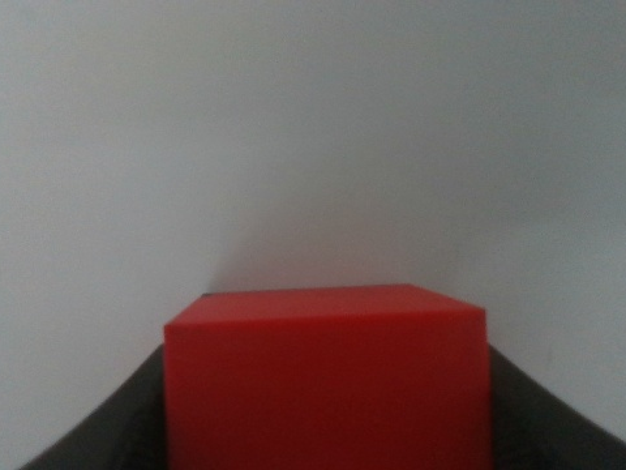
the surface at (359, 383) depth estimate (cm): 10
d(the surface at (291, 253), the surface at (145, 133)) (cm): 5
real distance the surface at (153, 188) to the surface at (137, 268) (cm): 2
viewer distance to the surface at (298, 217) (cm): 15
